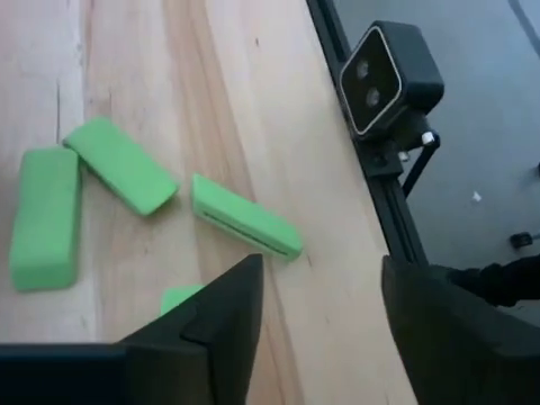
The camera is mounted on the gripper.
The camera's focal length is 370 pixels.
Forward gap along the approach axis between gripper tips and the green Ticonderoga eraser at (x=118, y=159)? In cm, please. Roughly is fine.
Approximately 6 cm.
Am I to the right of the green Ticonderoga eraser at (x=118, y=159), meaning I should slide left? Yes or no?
yes
